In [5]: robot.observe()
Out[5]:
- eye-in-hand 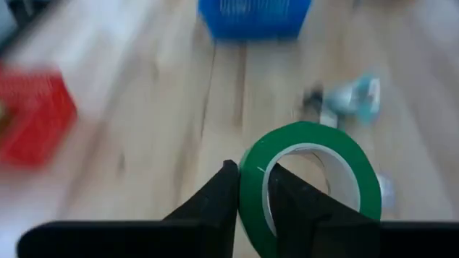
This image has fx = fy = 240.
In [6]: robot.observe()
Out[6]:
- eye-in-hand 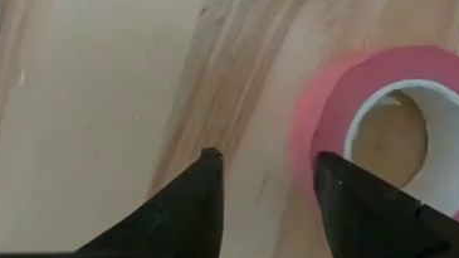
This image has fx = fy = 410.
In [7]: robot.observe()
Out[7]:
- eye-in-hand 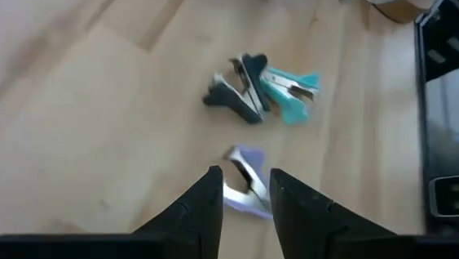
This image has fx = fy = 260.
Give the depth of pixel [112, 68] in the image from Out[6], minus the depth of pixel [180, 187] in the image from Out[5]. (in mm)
-116 mm
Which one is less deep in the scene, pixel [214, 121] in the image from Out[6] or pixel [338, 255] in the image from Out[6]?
pixel [338, 255] in the image from Out[6]
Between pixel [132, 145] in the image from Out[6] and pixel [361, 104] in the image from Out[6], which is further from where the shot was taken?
pixel [132, 145] in the image from Out[6]
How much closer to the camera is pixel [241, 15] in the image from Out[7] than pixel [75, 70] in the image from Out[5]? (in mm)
137 mm
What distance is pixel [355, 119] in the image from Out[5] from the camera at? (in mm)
298 mm
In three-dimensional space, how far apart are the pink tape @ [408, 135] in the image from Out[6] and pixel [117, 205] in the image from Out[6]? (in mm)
108 mm
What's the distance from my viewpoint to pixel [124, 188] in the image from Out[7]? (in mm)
168 mm
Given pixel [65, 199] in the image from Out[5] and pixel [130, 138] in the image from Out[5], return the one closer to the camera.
pixel [65, 199] in the image from Out[5]
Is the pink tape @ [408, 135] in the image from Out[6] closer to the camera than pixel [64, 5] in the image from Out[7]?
yes
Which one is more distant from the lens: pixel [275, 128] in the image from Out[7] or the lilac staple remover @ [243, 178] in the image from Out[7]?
pixel [275, 128] in the image from Out[7]
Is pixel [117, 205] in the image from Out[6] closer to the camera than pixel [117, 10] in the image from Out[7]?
yes
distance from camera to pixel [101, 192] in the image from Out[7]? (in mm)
161 mm
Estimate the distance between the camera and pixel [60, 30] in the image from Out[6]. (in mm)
138 mm
